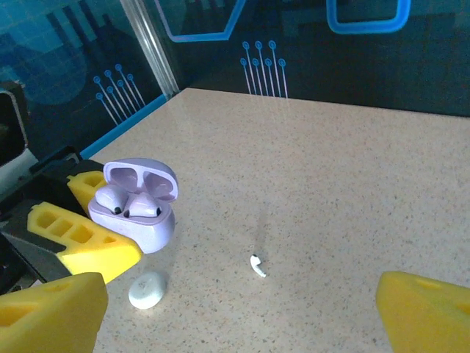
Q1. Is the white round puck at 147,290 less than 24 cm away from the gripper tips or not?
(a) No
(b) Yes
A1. (a)

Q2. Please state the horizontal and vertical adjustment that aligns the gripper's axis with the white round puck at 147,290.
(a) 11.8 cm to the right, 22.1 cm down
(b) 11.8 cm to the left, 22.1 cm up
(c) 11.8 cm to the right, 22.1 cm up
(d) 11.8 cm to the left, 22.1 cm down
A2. (d)

